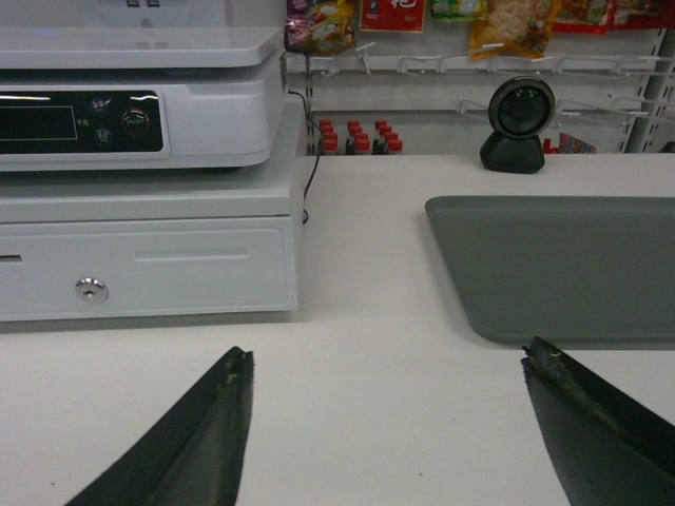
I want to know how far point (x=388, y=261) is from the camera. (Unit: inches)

17.1

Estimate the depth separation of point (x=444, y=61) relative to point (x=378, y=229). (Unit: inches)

22.8

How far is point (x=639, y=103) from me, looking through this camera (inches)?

46.0

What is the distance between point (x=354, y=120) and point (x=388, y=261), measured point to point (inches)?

30.7

